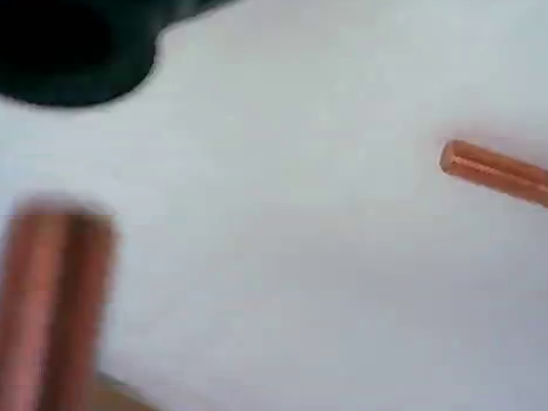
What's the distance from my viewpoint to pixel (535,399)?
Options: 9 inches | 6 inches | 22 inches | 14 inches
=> 9 inches
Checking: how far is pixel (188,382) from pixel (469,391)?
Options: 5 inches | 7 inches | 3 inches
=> 5 inches
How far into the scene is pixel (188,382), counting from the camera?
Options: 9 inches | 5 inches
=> 9 inches
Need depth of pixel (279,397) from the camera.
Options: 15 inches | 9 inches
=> 9 inches
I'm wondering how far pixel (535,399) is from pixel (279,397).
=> 4 inches
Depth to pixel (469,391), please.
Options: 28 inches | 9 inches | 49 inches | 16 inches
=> 9 inches
